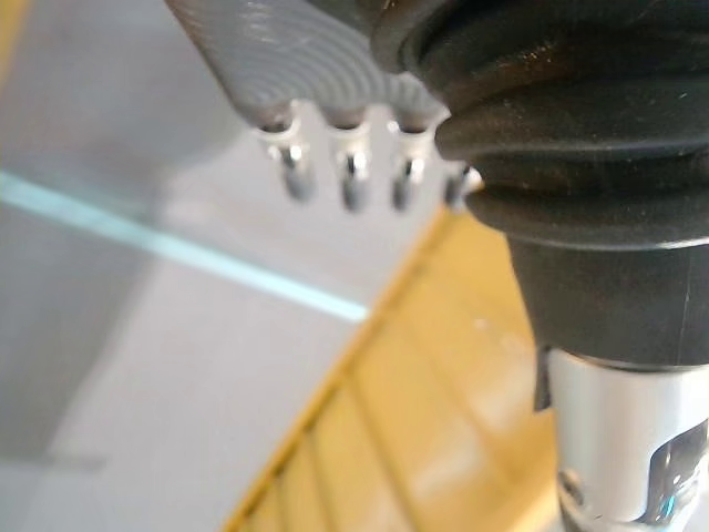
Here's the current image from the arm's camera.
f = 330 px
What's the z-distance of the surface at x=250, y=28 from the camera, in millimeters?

Approximately 82 millimeters.

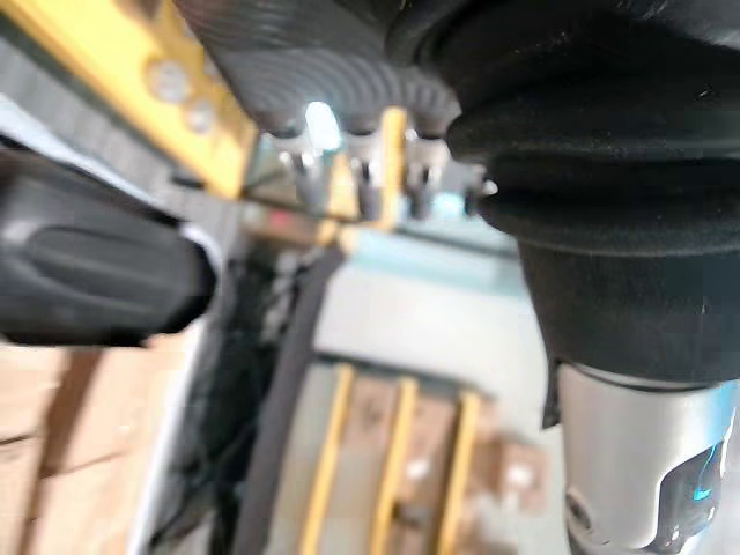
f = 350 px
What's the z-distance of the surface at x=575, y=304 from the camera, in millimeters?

Approximately 79 millimeters.

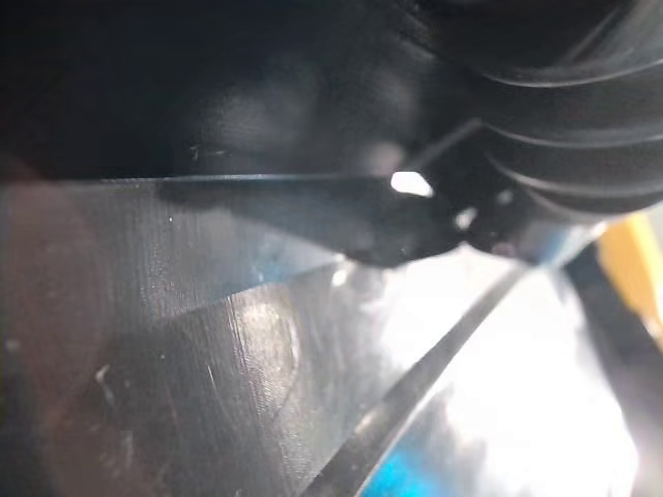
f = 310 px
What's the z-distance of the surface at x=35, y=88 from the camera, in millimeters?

Approximately 66 millimeters.

